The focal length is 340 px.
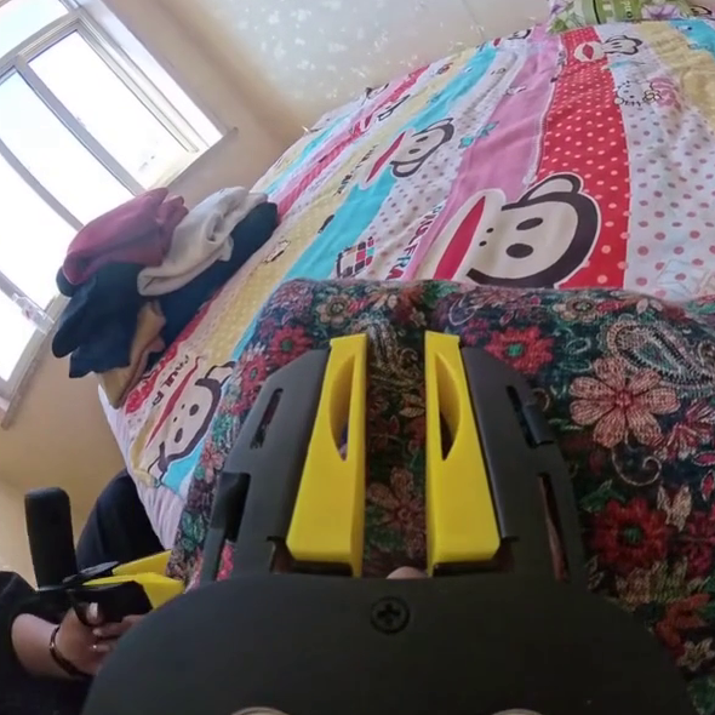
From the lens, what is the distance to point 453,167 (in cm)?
44.2

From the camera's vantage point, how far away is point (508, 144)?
1.312 ft

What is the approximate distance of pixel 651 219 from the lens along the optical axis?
204 millimetres

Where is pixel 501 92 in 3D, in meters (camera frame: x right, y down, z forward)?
(0.292, -0.564, 0.550)

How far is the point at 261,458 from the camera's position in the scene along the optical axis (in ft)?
0.255

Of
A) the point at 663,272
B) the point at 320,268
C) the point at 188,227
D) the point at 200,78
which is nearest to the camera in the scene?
the point at 663,272

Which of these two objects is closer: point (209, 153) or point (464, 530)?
point (464, 530)

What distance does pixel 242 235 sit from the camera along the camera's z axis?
72.1 centimetres

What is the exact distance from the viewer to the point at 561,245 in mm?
254

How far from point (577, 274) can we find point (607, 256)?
32 mm

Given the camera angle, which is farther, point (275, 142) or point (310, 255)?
point (275, 142)

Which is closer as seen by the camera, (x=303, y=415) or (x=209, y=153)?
(x=303, y=415)

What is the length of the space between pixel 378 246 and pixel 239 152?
194.0 cm

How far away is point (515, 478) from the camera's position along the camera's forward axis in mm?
68

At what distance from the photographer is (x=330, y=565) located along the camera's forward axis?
0.059m

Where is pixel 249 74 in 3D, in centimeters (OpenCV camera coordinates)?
(-69.7, -169.1, 158.8)

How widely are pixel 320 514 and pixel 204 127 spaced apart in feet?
7.873

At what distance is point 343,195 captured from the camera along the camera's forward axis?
2.015 ft

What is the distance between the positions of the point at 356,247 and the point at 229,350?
242mm

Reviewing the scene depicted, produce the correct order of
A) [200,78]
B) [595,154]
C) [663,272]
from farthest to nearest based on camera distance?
[200,78], [595,154], [663,272]

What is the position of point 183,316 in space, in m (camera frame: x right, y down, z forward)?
(-0.395, -0.090, 0.717)

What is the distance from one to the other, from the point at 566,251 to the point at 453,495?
268mm

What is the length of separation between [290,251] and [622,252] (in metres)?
0.517
